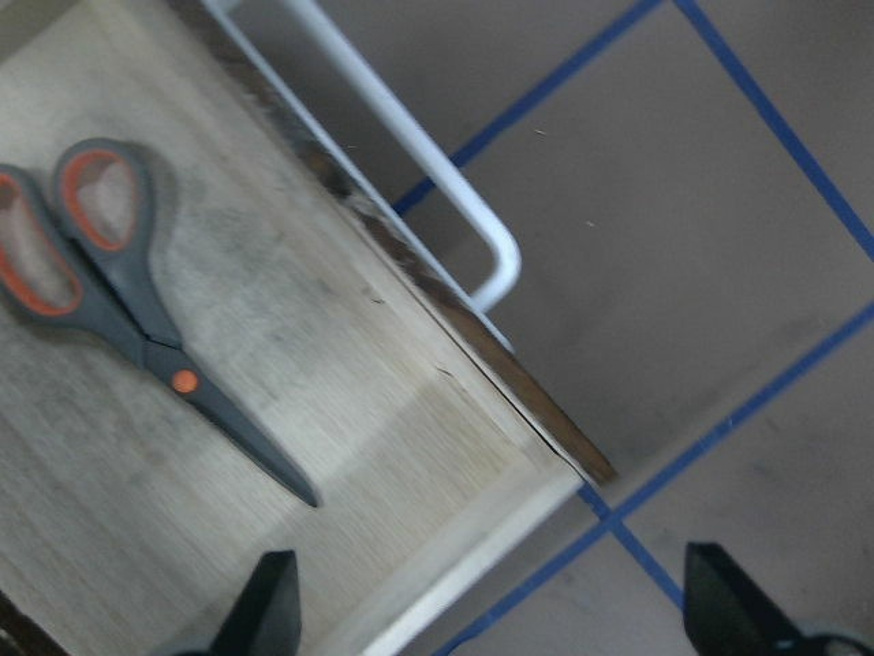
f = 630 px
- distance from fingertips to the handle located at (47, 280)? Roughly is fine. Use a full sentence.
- From the fingertips, the distance to the handle located at (47, 280) comes to 0.22 m.
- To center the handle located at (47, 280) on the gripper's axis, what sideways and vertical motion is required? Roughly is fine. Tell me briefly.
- It's 0.18 m to the left and 0.07 m up.
